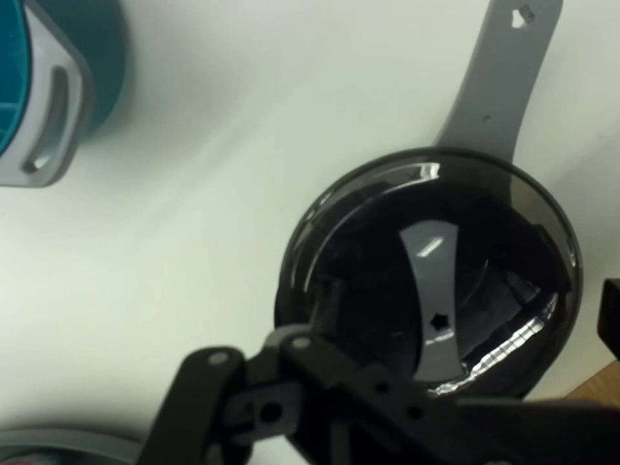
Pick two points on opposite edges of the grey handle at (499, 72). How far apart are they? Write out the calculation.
Actual size ≈ 2.4 cm
Edges: (470, 63), (533, 84)
Size in the image = √((533 - 470)² + (84 - 63)²) = 66 px
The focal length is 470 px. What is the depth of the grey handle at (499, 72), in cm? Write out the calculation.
Distance = focal length × actual size / size in the image = 470 × 2.4 / 66 = 17.1 cm
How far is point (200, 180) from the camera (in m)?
0.24
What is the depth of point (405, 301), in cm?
17.3
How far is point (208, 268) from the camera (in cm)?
25.9
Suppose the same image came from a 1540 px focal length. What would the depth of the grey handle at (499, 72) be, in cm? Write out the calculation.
Distance = focal length × actual size / size in the image = 1540 × 2.4 / 66 = 56.0 cm
